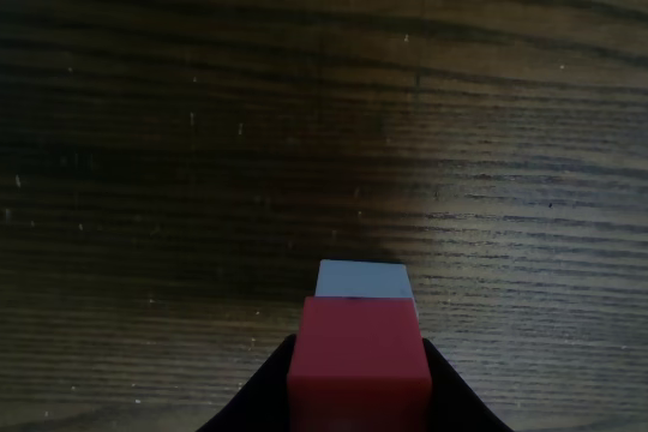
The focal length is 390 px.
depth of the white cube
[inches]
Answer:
About 4.1 inches.
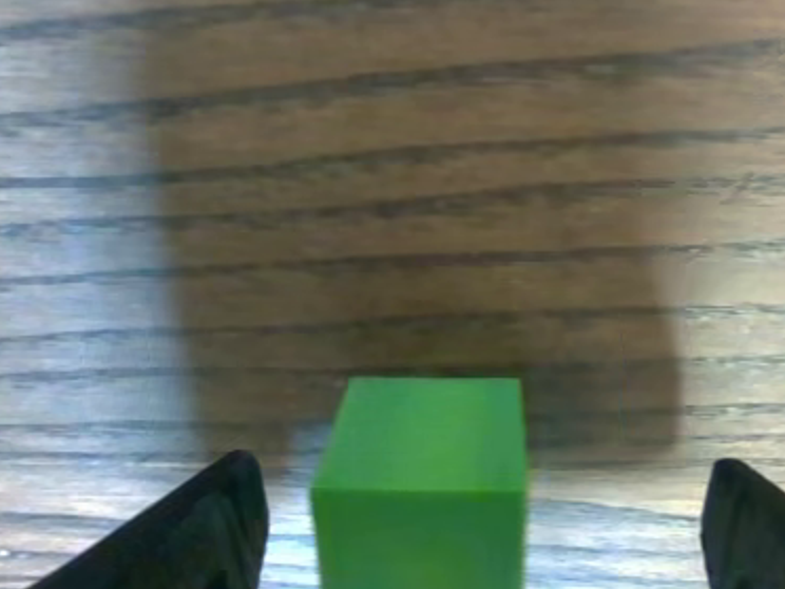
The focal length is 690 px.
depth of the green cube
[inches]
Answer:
About 3.2 inches.
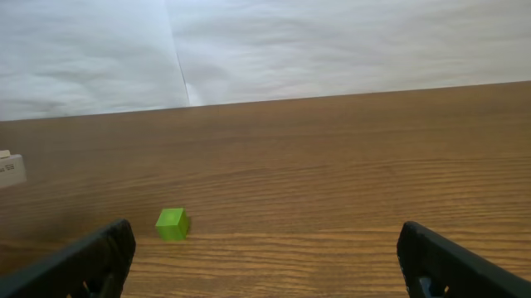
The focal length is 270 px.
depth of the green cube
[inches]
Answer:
About 12.0 inches.
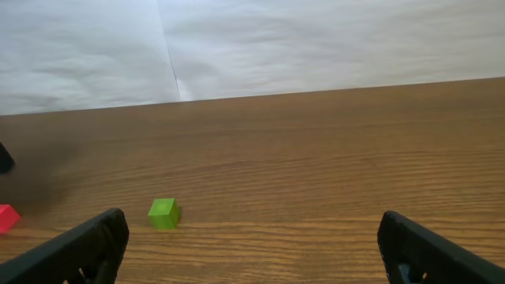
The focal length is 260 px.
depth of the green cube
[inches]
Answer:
About 12.0 inches.
